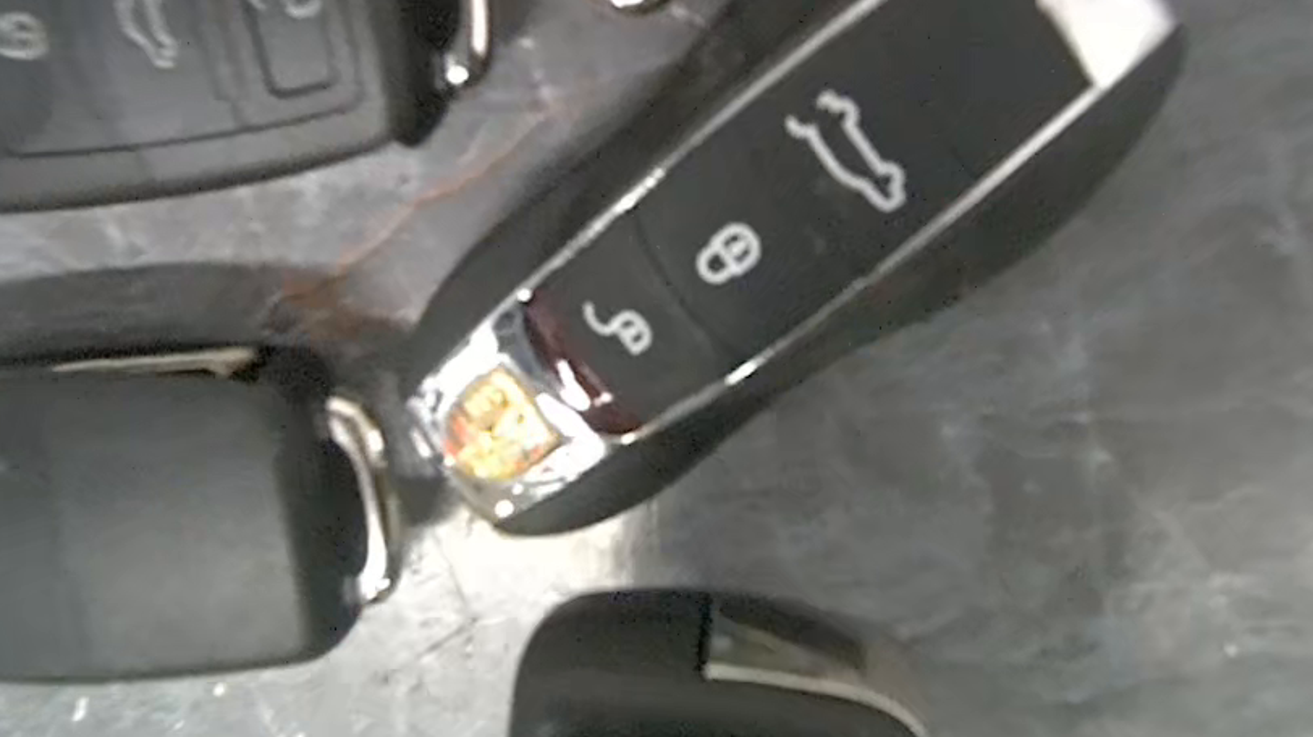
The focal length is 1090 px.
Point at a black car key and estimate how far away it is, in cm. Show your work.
Pixel: (935, 76)
Endpoints: (674, 80), (903, 322)
Apparent size = sqrt((903 - 674)^2 + (322 - 80)^2) = 333 px
True size: about 2.7 cm
Depth = focal length * true size / apparent size = 1090 * 2.7 / 333 = 8.8 cm
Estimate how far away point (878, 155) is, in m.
0.087
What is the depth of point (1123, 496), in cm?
10.9
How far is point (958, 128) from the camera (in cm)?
8.7
